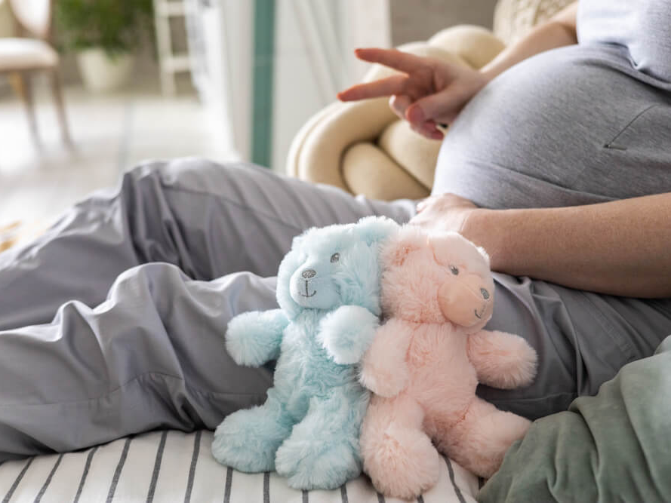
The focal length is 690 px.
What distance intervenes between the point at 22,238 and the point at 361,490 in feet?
2.34

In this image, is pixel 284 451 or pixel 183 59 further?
pixel 183 59

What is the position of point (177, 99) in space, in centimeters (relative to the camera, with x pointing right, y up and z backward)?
(-105, 101, -462)

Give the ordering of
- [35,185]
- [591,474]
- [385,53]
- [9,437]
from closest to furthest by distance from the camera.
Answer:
[591,474], [9,437], [385,53], [35,185]

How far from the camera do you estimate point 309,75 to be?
87.4 inches

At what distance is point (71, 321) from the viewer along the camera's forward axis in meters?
0.68

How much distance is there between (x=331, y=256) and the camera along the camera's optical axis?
0.61m

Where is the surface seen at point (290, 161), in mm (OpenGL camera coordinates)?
(-92, 185, -1418)

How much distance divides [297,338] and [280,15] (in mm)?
1749

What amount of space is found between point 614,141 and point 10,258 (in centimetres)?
69

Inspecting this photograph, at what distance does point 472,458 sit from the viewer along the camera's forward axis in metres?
0.62

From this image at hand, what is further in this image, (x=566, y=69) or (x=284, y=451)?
(x=566, y=69)

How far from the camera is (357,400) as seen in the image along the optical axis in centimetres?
62

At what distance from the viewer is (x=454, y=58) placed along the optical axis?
1.37 metres

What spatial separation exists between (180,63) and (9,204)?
2.51m

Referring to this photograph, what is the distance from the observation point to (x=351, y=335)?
1.88 feet

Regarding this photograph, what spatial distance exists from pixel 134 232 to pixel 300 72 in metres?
1.45

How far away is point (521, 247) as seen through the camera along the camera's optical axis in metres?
0.72

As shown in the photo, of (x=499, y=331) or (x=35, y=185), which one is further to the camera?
(x=35, y=185)

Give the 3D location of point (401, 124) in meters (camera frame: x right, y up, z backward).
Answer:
(0.13, 0.25, -1.36)

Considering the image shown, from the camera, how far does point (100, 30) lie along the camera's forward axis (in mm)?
4909

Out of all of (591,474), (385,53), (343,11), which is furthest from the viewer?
(343,11)

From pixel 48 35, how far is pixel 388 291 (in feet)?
11.3
